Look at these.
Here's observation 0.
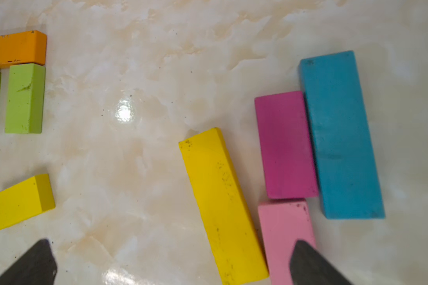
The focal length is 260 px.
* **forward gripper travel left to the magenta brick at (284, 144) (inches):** 3.0
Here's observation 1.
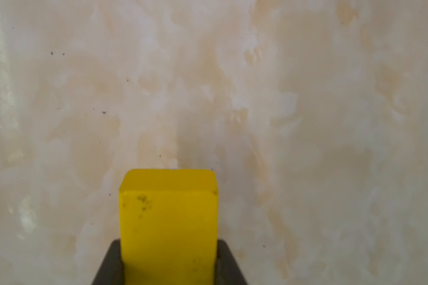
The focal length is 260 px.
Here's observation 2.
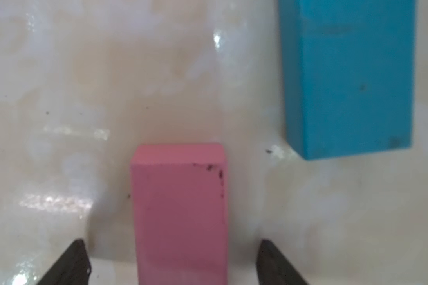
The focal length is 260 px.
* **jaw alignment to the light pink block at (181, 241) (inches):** 0.0 right, 0.9 up
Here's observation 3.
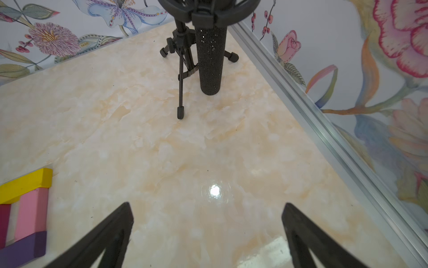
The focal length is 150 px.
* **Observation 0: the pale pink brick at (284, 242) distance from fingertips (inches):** 3.6
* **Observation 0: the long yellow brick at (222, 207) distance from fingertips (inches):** 3.3
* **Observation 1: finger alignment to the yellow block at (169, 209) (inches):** 0.1 left, 1.3 up
